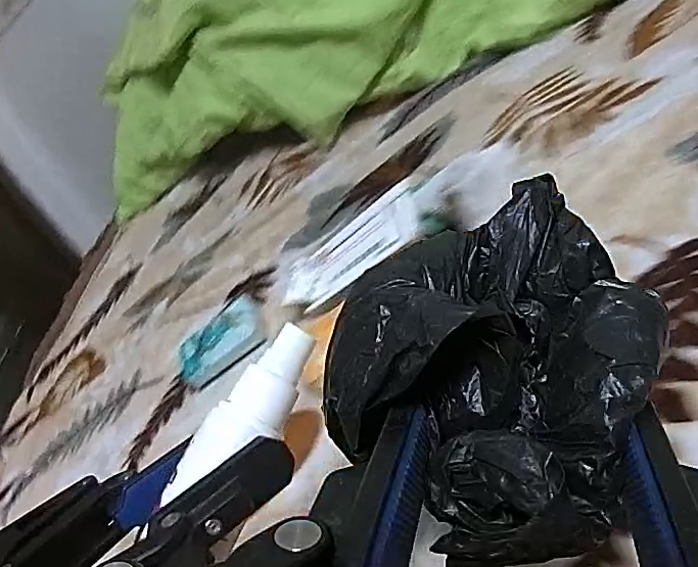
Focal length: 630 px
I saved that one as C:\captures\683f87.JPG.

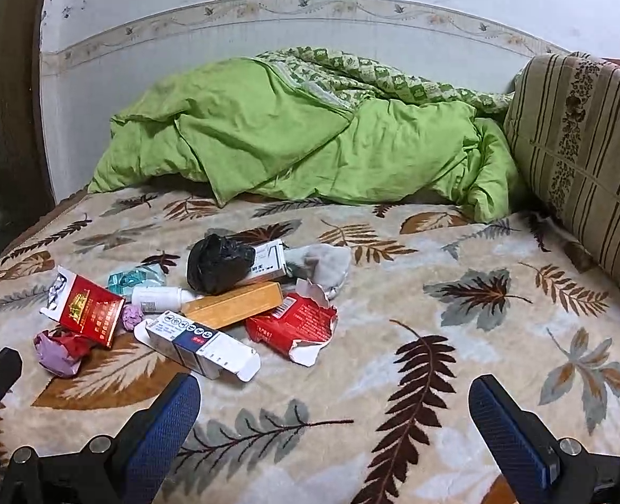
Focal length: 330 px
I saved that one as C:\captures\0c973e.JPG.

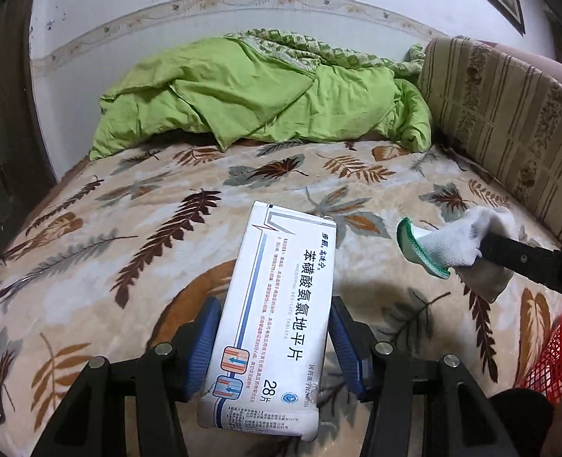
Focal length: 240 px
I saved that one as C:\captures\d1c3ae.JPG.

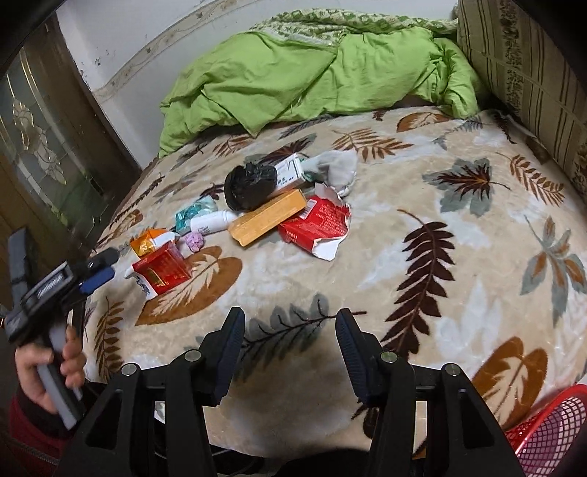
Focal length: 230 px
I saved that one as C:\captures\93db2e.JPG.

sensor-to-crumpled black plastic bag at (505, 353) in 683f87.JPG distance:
12.4 cm.
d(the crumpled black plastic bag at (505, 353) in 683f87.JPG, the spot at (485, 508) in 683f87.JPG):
3.2 cm.
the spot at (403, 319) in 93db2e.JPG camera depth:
17.1 cm.
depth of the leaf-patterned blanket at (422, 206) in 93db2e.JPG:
24.1 cm.
